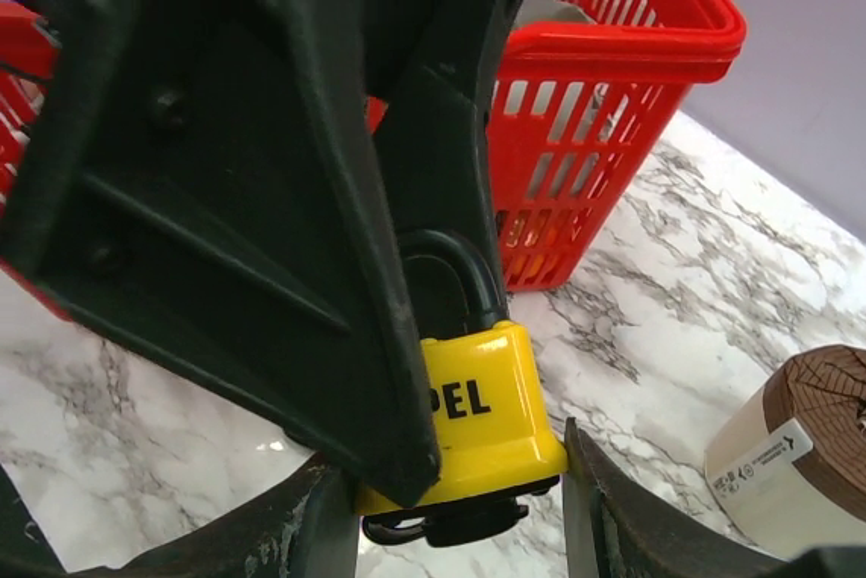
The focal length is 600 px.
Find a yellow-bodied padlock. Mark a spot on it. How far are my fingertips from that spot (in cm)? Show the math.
Where the fingertips would meet: pixel (464, 446), depth ≈ 14.9 cm
Yellow-bodied padlock: pixel (504, 454), depth ≈ 12.4 cm
Ahead = object depth - fingertip depth = 12.4 - 14.9 = -2.5 cm
Right of the fingertips ≈ 0.9 cm
Down from the fingertips ≈ -0.2 cm
Total distance = √(ahead² + right² + down²) = √((-2.5)² + 0.9² + (-0.2)²) = 2.7 cm
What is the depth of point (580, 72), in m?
0.290
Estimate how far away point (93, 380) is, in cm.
40.4
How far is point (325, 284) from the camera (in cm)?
10.5
